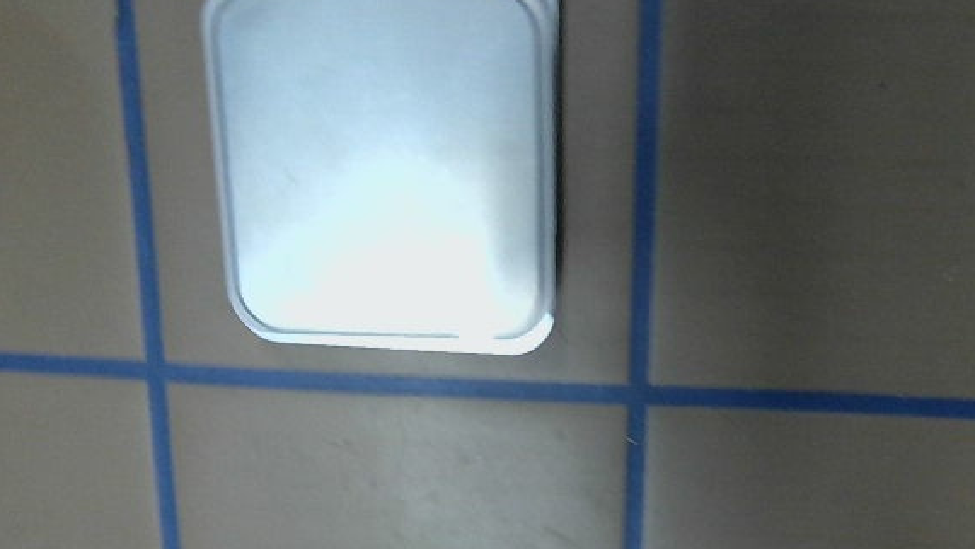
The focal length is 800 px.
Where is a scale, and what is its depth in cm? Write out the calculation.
Location: (382, 58)
Endpoints: (215, 140), (556, 140)
Size in the image = 556 - 215 = 341 px
True size ≈ 15.3 cm
Depth = focal length × true size / size in the image = 800 × 15.3 / 341 = 35.9 cm
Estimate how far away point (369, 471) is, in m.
0.413
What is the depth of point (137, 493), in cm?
42.2
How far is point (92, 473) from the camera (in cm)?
42.0
